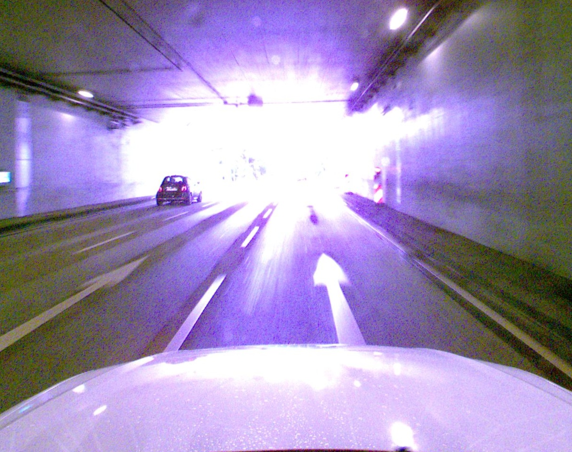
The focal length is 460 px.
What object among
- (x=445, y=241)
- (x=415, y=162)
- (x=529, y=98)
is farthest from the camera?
(x=415, y=162)

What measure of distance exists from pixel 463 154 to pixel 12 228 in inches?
468

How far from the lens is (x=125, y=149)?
82.5 ft

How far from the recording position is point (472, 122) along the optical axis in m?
8.37

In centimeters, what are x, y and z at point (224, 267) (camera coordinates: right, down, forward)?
(-98, 62, 760)

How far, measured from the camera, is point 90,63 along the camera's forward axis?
46.3 ft

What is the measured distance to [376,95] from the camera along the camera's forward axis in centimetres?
1808

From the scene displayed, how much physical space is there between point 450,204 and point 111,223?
10.2 meters

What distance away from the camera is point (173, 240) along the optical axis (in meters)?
10.6

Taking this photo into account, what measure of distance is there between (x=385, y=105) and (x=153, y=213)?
956cm

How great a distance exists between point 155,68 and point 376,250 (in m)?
10.5

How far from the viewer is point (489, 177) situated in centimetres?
782

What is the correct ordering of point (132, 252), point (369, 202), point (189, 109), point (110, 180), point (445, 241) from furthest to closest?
1. point (189, 109)
2. point (110, 180)
3. point (369, 202)
4. point (132, 252)
5. point (445, 241)

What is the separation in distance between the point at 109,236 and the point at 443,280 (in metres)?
8.28

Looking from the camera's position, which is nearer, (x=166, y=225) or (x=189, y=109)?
(x=166, y=225)

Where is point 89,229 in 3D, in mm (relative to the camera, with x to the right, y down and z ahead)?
(-5529, 42, 13259)

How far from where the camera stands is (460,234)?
29.6 feet

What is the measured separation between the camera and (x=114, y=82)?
17160 millimetres

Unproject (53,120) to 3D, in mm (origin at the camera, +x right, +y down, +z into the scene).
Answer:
(-8944, -4045, 17624)

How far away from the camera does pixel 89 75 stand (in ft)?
51.8

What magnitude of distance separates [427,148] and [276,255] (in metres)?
5.41

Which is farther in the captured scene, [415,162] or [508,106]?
[415,162]

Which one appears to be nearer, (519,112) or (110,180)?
(519,112)
